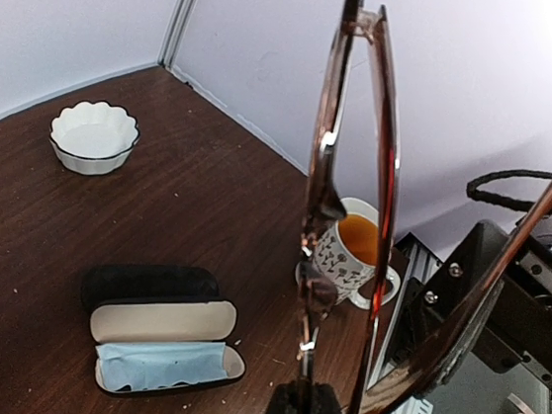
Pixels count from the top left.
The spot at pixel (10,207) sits 346 mm from the camera.
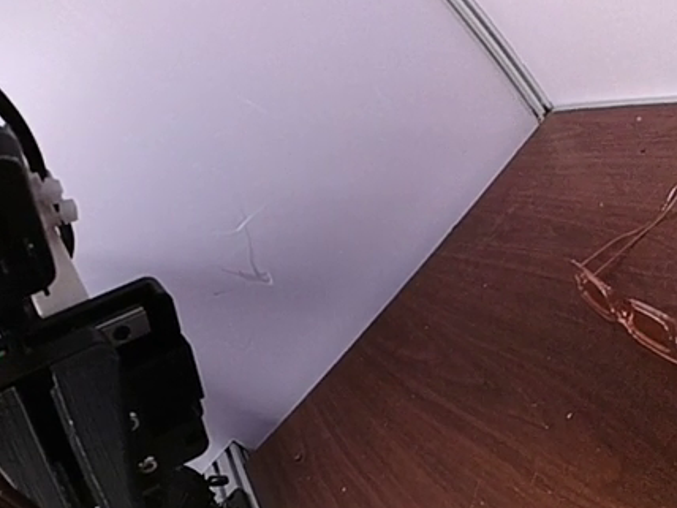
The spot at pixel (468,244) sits 695 mm from the camera.
